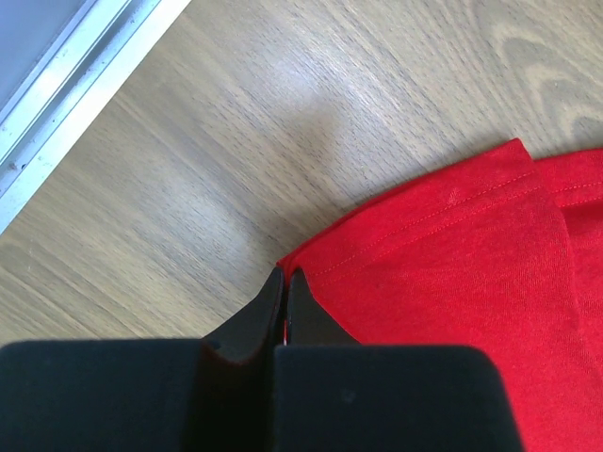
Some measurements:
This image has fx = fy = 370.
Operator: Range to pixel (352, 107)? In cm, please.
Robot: 15.1
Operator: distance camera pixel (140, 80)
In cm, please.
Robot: 14.8
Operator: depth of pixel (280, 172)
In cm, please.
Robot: 15.7
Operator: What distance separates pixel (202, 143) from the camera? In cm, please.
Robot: 15.4
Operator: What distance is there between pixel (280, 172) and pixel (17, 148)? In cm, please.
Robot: 12.9
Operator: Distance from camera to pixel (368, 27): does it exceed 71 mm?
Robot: yes
